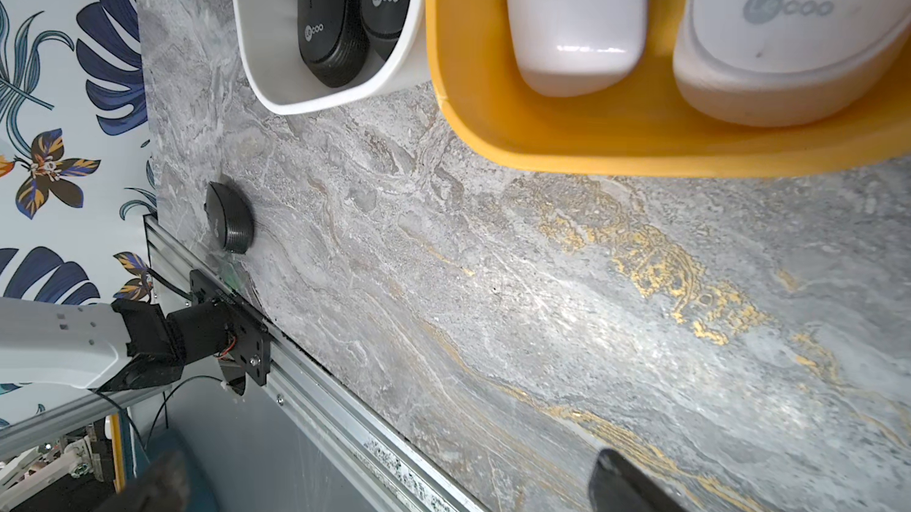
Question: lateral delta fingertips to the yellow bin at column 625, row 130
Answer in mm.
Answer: right by 100 mm

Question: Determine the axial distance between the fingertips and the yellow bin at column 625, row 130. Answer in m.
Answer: 0.119 m

